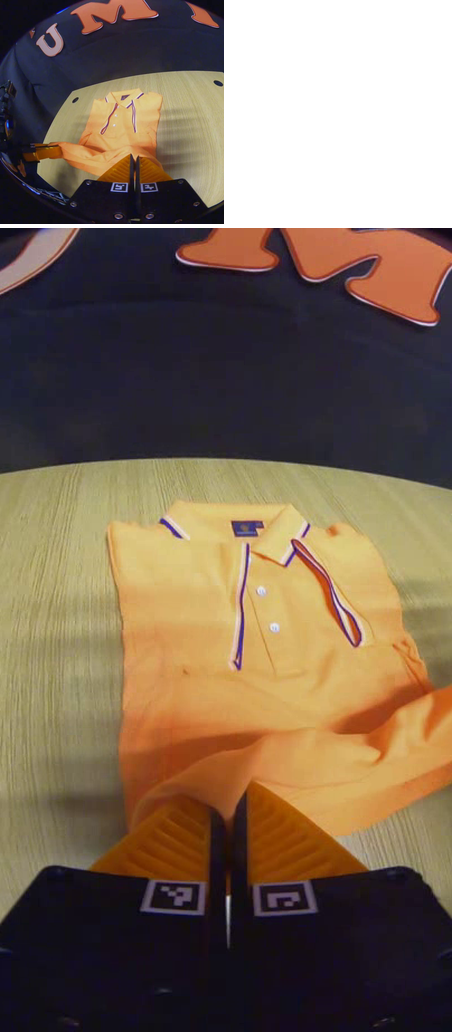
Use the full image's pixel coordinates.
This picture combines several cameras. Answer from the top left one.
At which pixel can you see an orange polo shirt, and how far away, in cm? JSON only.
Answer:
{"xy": [119, 127], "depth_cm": 32.6}

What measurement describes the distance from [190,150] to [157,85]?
1.120 feet

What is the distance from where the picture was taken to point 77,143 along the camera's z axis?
0.364 metres

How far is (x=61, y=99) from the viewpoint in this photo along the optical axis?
2.592 feet

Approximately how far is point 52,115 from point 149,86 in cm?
86.1

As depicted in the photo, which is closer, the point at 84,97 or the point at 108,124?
the point at 108,124

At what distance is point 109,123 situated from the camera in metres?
0.358

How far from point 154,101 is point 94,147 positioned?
0.916ft

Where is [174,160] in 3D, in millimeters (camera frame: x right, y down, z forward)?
(154, 145, 189)

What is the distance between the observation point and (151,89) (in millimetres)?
405

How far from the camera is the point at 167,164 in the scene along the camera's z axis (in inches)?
7.55

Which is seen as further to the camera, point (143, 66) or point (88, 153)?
point (143, 66)

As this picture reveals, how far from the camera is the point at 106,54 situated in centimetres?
44.2

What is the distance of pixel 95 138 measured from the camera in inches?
13.34

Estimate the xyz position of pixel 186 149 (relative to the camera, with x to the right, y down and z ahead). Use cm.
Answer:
(19.2, 11.4, 19.2)

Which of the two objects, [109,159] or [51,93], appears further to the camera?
[51,93]

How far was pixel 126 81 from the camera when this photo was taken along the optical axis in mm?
534

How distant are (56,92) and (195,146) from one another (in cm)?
94.1

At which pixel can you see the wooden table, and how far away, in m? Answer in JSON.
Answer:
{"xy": [207, 124], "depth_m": 0.196}
